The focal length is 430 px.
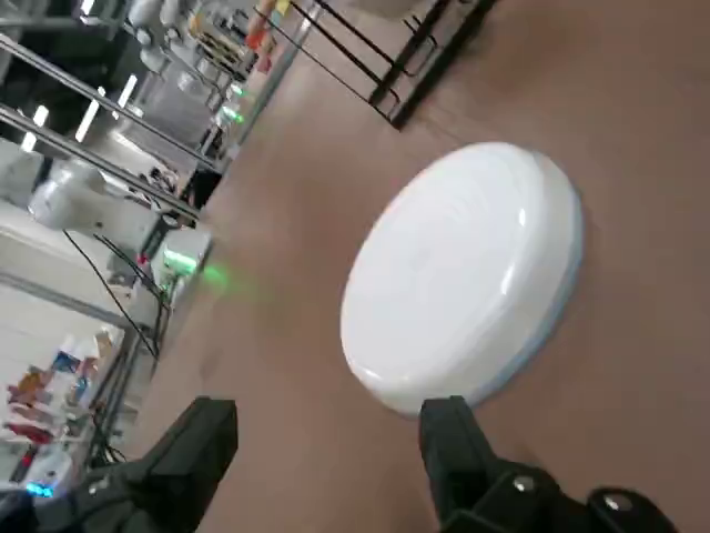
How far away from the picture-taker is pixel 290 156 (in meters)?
0.87

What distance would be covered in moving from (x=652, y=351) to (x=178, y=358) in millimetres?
864

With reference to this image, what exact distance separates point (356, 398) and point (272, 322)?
0.771 feet

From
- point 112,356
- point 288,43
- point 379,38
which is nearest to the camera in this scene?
point 379,38

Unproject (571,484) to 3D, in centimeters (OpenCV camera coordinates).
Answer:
(8.1, 8.1, 16.2)

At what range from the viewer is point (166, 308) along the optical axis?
1.17 m

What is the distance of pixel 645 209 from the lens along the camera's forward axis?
18.8 cm

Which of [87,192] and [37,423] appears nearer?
[87,192]

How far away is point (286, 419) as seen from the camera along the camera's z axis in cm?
37.2

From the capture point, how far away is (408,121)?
1.476ft

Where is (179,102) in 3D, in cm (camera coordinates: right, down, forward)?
(-241.5, -226.8, 574.3)

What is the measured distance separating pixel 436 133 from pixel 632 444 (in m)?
0.30

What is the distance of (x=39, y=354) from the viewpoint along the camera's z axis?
4.79m

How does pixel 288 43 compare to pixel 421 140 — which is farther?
pixel 288 43

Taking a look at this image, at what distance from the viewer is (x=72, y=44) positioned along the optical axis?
17.984 ft

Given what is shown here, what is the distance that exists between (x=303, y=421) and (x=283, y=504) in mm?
61

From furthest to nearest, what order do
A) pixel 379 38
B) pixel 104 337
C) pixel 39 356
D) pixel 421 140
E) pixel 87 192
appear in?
1. pixel 39 356
2. pixel 104 337
3. pixel 87 192
4. pixel 379 38
5. pixel 421 140

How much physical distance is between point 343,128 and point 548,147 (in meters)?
0.43

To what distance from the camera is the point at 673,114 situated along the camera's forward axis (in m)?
0.20

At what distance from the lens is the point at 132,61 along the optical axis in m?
5.78

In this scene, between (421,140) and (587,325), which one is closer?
(587,325)

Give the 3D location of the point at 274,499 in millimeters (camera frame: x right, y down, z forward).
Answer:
(-65, 177, 331)

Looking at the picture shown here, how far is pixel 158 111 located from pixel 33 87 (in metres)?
1.44
